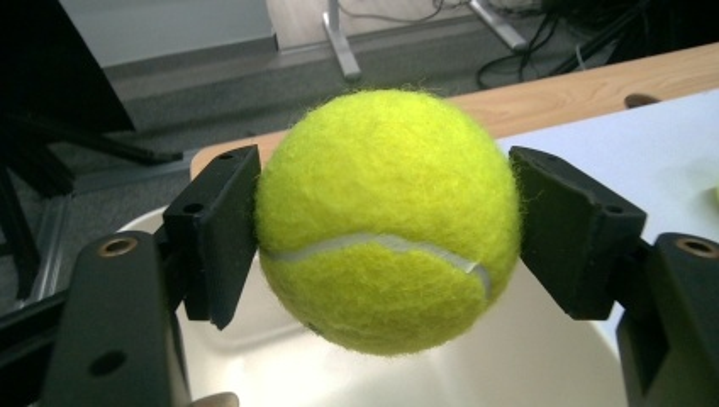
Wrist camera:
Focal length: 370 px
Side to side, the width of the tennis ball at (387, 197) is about 6.9 centimeters.
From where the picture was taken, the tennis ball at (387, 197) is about 8.1 centimeters away.
